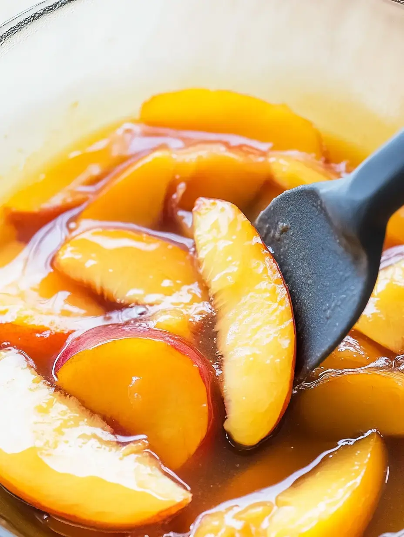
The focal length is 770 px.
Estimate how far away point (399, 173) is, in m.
0.174
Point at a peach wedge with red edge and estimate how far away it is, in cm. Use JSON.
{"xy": [247, 320], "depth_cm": 20.4}
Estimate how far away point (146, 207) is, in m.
0.251
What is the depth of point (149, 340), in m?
0.197
